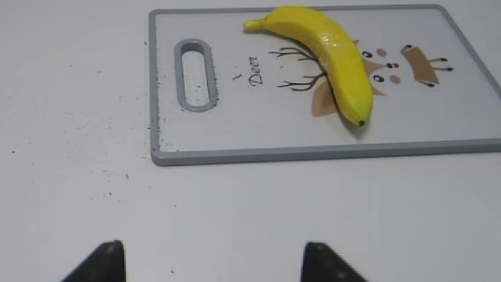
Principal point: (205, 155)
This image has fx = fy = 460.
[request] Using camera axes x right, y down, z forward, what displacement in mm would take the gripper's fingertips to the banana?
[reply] (107, -169, 367)
